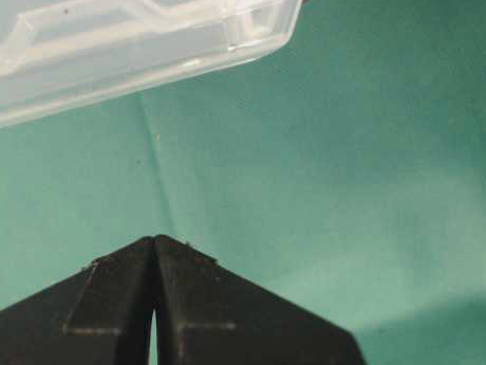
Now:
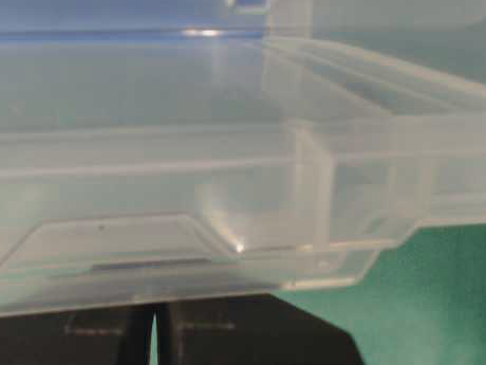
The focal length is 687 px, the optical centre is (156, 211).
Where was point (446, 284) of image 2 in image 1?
[454, 100]
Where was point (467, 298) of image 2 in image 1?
[479, 110]
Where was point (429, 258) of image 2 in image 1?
[430, 79]
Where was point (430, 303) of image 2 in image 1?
[443, 123]
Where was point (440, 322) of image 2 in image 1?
[457, 139]
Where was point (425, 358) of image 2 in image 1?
[452, 178]
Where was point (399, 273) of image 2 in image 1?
[405, 100]
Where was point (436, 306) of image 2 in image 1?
[450, 124]
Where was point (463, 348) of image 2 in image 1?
out of view
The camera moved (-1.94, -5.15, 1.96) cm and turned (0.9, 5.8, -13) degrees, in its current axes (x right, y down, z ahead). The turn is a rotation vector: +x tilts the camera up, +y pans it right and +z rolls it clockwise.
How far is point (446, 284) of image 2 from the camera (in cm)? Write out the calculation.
Same point in image 1: (454, 100)
Lens distortion: small
Without the rotation = (454, 100) rotated by (-0.9, -5.8, 13) degrees = (390, 174)
Parallax in y = 174 − 284 = -110 px
Pixels from centre = 174 − 211 = -37 px
Depth = (focal length × move down − pixels from centre × move ahead) ÷ parallax = (687 × (-5.15) − (-37) × 1.96) ÷ (-110) = (-3538.05 − (-72.52)) ÷ (-110) = -3465.53 ÷ (-110) = 31.5 cm
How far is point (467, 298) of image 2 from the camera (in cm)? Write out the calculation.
Same point in image 1: (479, 110)
Lens distortion: small
Without the rotation = (479, 110) rotated by (-0.9, -5.8, 13) degrees = (410, 189)
Parallax in y = 189 − 298 = -109 px
Pixels from centre = 189 − 211 = -22 px
Depth = (focal length × move down − pixels from centre × move ahead) ÷ parallax = (687 × (-5.15) − (-22) × 1.96) ÷ (-109) = (-3538.05 − (-43.12)) ÷ (-109) = -3494.93 ÷ (-109) = 32.1 cm
